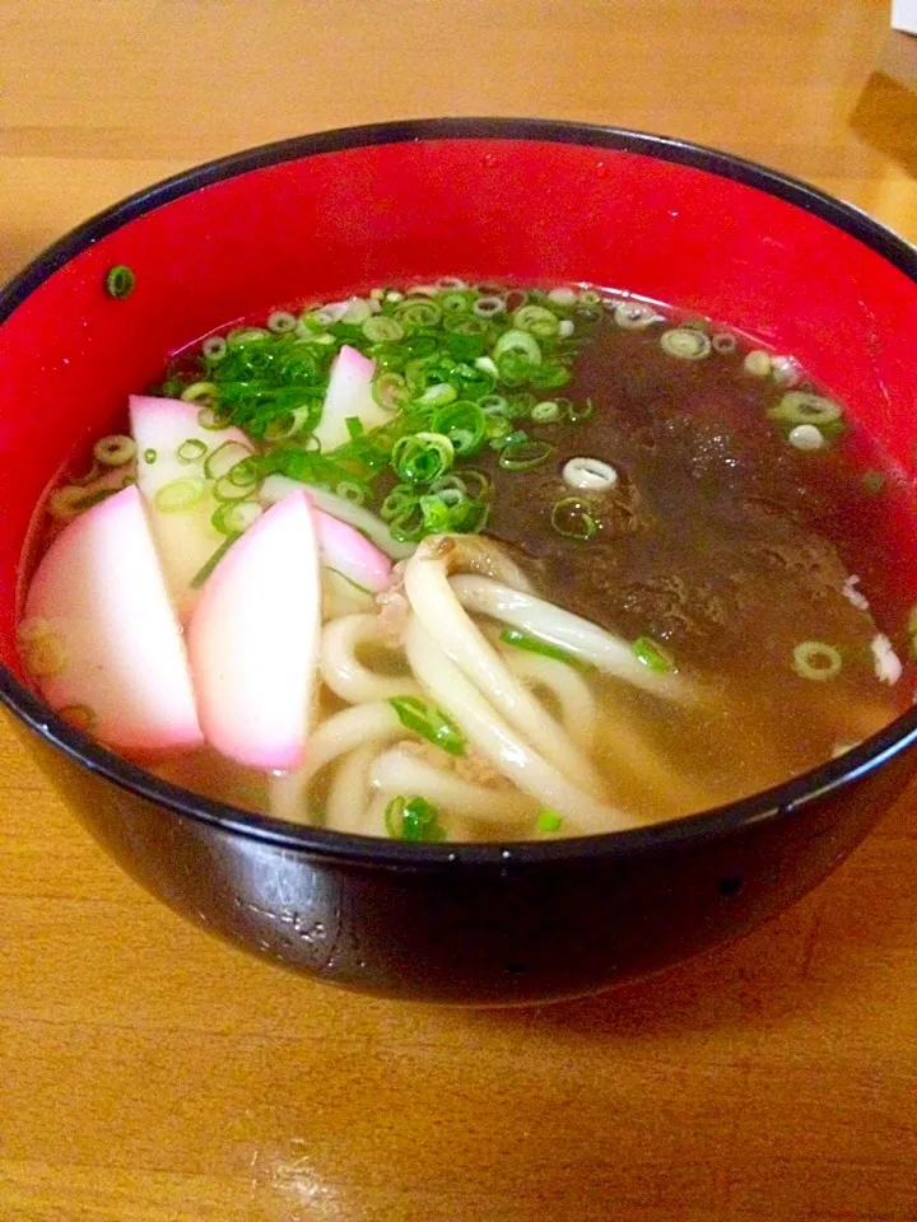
- Estimate the physical length of the chopped scallion at 429,723 from the picture.
- 0.6 inches
- I'm curious how long the sliced green onion at 805,409 is.
- 0.5 inches
- which of the pink edge of fish cake at 260,639 and the sliced green onion at 805,409 does the camera see from farther away
- the sliced green onion
- Quick check: how far is the thick white noodle at 485,658 from the chopped scallion at 429,723?
- 0.6 inches
